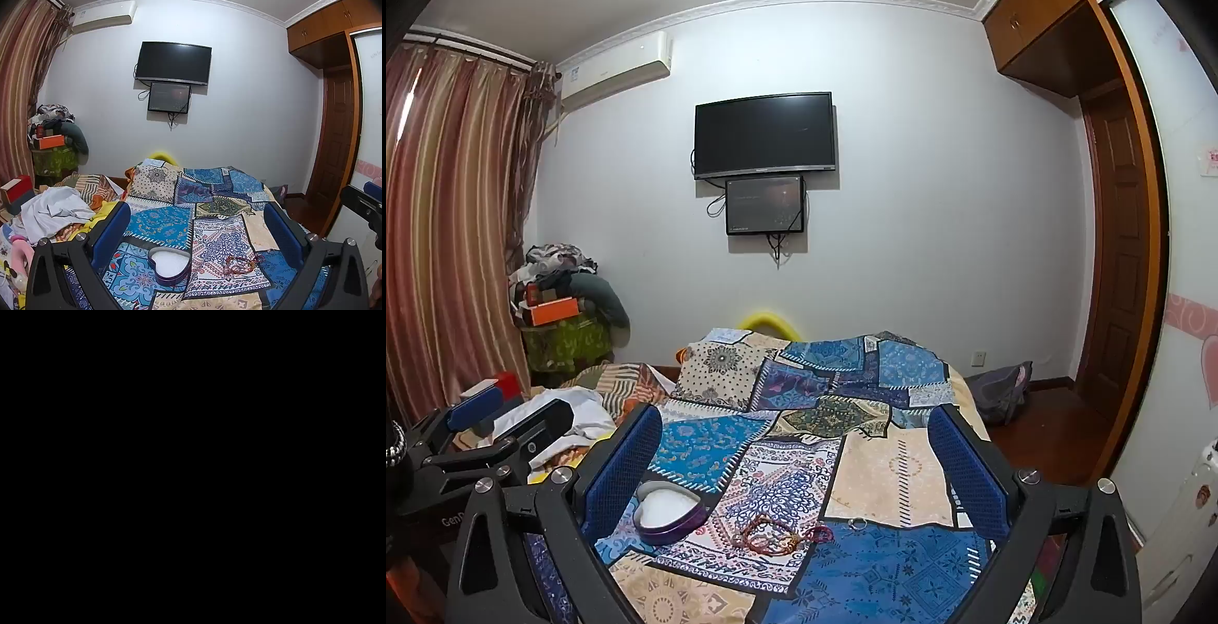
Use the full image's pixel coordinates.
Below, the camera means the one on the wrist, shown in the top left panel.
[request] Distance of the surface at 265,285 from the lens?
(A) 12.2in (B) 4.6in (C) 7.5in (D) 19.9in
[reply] C
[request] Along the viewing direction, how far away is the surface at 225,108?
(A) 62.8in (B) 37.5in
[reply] A
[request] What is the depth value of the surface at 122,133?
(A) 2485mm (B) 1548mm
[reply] B
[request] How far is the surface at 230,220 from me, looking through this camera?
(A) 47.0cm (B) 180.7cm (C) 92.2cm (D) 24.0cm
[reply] A
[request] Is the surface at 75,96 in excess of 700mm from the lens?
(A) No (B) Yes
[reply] B
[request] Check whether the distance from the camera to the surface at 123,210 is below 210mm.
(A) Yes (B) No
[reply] A
